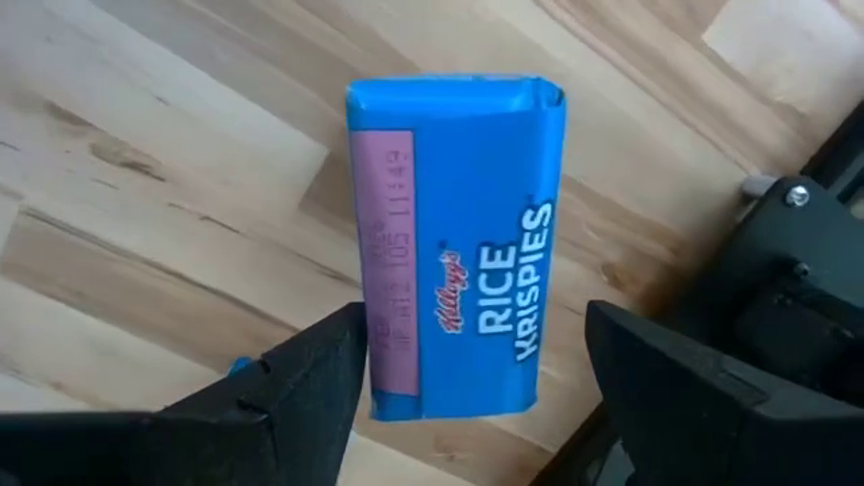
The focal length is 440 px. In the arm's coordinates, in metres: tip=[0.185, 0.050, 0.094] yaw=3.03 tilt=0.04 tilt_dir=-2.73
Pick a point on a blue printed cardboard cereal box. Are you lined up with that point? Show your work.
Blue printed cardboard cereal box: pixel (452, 243)
Where the gripper would land: (481, 318)
Offset right in the picture ≈ -0.008 m
Offset up in the picture ≈ 0.025 m
Picture right, in the arm's axes = (cos(yaw), sin(yaw)) = (cos(3.03), sin(3.03)) = (-0.994, 0.111)
Picture up, in the arm's axes = (-sin(yaw), cos(yaw)) = (-0.111, -0.994)
Move = offset right × picture right + offset up × picture up = -0.008 × (-0.994, 0.111) + 0.025 × (-0.111, -0.994) = (0.005, -0.026) m
Target = tip + move = (0.185, 0.050) + (0.005, -0.026) = (0.190, 0.024) m
Distance to move = √(0.005² + (-0.026)²) = 0.026 m
Lined up (within 0.02 m)? 0.026 ≥ 0.02, so no
